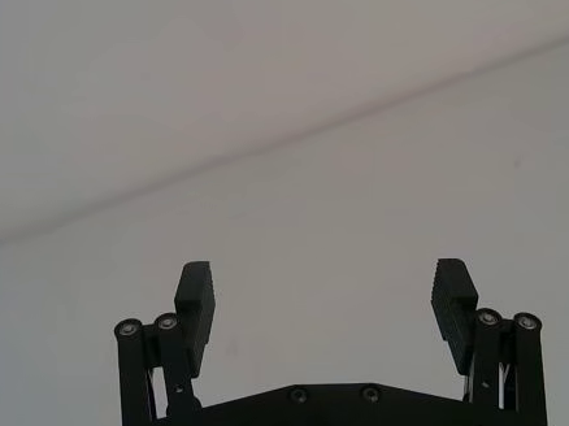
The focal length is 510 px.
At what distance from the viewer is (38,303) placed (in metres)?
0.347

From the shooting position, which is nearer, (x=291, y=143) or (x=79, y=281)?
(x=79, y=281)

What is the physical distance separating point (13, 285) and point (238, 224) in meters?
0.163

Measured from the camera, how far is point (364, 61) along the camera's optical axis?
1.470 ft

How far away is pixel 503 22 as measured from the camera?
18.07 inches

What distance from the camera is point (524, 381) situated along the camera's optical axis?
12.9 cm

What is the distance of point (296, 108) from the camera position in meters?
0.453

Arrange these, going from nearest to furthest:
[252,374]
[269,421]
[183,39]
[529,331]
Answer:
[269,421]
[529,331]
[252,374]
[183,39]

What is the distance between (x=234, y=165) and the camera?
0.462m

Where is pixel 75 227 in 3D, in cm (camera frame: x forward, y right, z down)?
(41.3, -16.6, 1.2)

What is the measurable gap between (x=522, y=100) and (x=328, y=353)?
0.980ft

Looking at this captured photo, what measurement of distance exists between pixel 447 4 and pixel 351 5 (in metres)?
0.091

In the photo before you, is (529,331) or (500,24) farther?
(500,24)

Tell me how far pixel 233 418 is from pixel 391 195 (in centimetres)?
31.4

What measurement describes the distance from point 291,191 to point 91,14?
19.5 cm

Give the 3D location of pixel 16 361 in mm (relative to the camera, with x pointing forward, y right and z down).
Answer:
(308, -160, 89)

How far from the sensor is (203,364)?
29.2 cm

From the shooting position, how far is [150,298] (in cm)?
34.0

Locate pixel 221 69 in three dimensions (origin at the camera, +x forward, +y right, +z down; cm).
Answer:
(41.3, -5.0, -11.5)

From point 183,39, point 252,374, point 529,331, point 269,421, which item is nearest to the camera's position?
point 269,421

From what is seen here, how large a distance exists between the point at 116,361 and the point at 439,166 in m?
0.284

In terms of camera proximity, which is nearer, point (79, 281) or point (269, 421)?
point (269, 421)

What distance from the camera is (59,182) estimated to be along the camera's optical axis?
1.367 feet
